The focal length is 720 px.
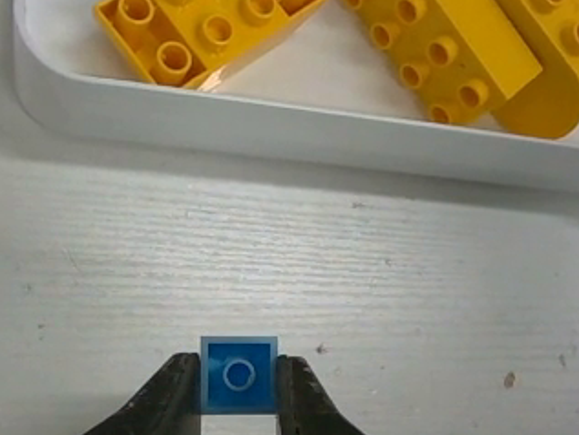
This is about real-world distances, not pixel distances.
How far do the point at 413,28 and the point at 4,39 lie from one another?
0.392ft

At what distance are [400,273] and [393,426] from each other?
0.049m

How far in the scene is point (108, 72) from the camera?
0.206 meters

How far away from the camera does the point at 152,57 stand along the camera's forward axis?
19.7cm

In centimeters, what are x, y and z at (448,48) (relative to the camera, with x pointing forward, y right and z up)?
(21.8, 4.7, 4.9)

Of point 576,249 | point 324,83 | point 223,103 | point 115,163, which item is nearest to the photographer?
point 223,103

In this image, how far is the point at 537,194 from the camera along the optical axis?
0.850 feet

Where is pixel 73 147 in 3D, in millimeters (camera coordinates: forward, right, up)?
(200, -60, 19)

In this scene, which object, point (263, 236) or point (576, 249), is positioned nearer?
point (263, 236)

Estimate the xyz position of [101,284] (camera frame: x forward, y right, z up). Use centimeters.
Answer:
(19.3, -5.1, -1.8)

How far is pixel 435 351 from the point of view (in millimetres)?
228

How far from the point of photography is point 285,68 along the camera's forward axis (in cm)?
22.8

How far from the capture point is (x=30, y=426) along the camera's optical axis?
0.177m

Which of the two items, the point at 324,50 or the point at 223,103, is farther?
the point at 324,50

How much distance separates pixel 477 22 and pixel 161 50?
9.5cm

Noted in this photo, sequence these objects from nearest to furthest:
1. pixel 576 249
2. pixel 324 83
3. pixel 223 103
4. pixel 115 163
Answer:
pixel 223 103
pixel 115 163
pixel 324 83
pixel 576 249

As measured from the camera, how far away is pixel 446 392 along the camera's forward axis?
22.6 cm

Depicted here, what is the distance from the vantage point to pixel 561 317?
25.0 centimetres

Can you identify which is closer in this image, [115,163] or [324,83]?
[115,163]

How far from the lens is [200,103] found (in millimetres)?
180

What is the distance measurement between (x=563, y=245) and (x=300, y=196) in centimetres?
10.3

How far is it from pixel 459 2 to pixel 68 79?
0.386ft
